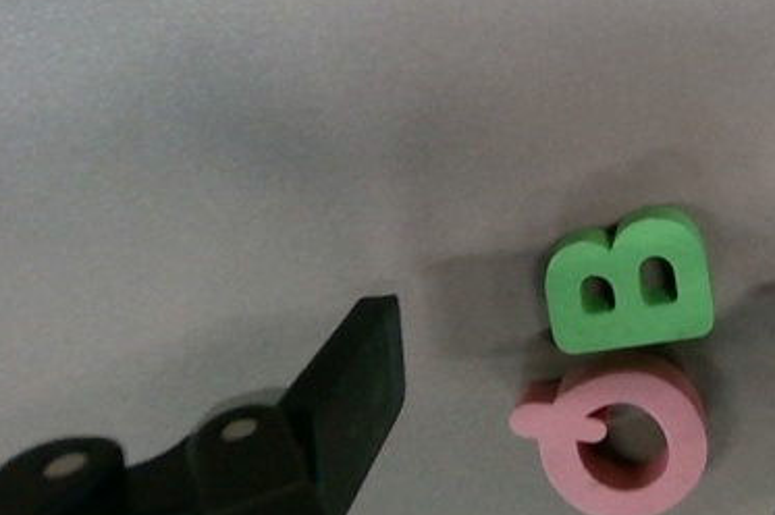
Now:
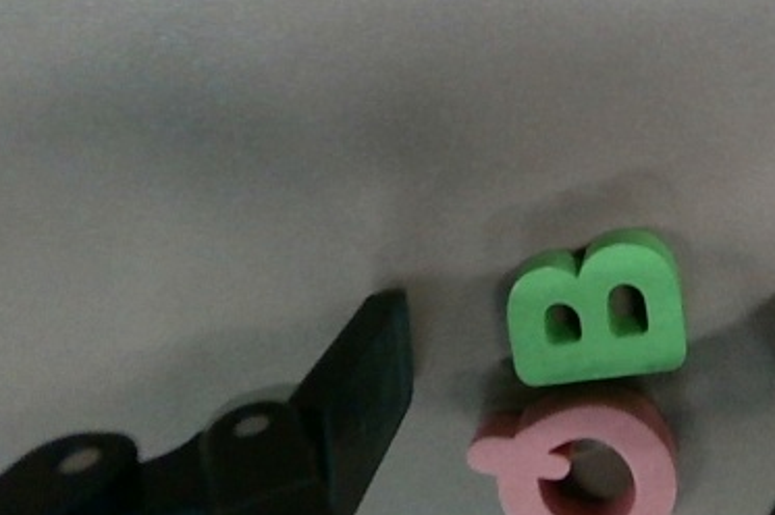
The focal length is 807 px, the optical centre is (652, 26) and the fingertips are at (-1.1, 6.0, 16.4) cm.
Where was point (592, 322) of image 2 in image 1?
[625, 293]
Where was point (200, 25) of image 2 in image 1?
[254, 23]
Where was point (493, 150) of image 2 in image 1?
[528, 134]
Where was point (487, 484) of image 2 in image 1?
[529, 448]
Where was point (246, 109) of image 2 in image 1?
[297, 100]
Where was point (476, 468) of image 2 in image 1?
[519, 432]
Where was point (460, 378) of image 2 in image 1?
[501, 349]
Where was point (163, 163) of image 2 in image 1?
[215, 152]
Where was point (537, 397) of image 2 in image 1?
[574, 364]
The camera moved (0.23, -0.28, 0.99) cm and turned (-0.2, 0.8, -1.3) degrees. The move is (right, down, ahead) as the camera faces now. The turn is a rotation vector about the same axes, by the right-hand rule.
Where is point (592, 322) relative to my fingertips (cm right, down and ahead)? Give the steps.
Match in image 1: (625, 293)
Lens distortion: small
Without the rotation = (625, 293) rotated by (0.2, -0.8, 1.3) degrees = (608, 289)
Disparity in y = 289 - 322 = -33 px
Pixels from centre = 289 - 26 = 263 px
Depth = (focal length * move down - pixels from centre * move ahead) / disparity = (807 * (-0.28) - 263 * 0.99) / (-33) = (-225.96 - 260.37) / (-33) = -486.33 / (-33) = 14.7 cm
Right of the camera = (x - centre x) * depth / focal length = (592 - 652) * 14.7 / 807 = -1.1 cm
Down from the camera = (y - centre y) * depth / focal length = (322 - 26) * 14.7 / 807 = 5.4 cm
Offset = (right, down, depth) - fingertips = (-1.1, 5.4, 14.7) - (-1.1, 6.0, 16.4) = (0.0, -0.6, -1.7) cm
Would the fingertips close on that exact spot? yes
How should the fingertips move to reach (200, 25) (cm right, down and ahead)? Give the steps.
Match in image 1: (254, 23)
Lens distortion: small
Without the rotation = (254, 23) rotated by (0.2, -0.8, 1.3) degrees = (240, 11)
Disparity in x = 240 - 200 = 40 px
Pixels from centre = 240 - 652 = -412 px
Depth = (focal length * move right - pixels from centre * move ahead) / disparity = (807 * 0.23 - (-412) * 0.99) / 40 = (185.61 - (-407.88)) / 40 = 593.49 / 40 = 14.8 cm
Right of the camera = (x - centre x) * depth / focal length = (200 - 652) * 14.8 / 807 = -8.3 cm
Down from the camera = (y - centre y) * depth / focal length = (25 - 26) * 14.8 / 807 = 0.0 cm
Offset = (right, down, depth) - fingertips = (-8.3, 0.0, 14.8) - (-1.1, 6.0, 16.4) = (-7.2, -6.0, -1.6) cm
Would the fingertips close on that exact spot? no
